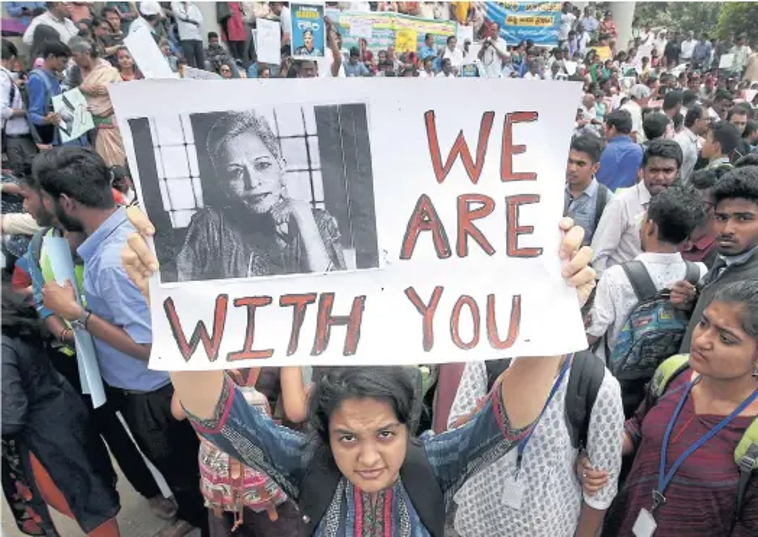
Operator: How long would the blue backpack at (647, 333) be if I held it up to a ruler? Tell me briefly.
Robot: 0.45 m.
